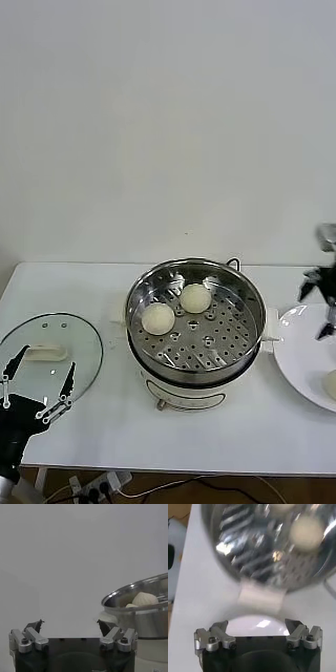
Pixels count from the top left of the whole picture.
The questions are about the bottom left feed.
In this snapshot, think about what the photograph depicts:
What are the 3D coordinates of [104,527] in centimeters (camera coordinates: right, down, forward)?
(8.9, -27.2, 69.9)

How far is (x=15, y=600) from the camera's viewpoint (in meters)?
0.60

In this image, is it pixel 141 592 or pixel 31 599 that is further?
pixel 31 599

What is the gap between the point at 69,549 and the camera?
656 mm

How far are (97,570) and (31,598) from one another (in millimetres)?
318

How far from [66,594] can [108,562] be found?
0.24m

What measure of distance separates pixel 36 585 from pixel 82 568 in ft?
0.71

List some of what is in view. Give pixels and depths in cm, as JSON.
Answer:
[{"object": "baozi", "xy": [144, 598], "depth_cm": 46.4}]

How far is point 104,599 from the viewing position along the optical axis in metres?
0.47

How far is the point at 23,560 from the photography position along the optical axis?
59.9cm

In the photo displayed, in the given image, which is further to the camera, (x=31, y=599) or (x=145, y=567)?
(x=145, y=567)

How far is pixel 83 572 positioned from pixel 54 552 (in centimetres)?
15.4

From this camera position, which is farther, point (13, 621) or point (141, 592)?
point (13, 621)

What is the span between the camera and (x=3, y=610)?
0.59 meters

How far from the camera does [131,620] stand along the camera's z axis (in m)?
0.33

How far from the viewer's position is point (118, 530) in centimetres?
72.0

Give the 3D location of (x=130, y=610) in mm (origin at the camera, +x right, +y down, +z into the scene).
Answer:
(96, 46, 329)

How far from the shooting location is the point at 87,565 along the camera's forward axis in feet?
2.24
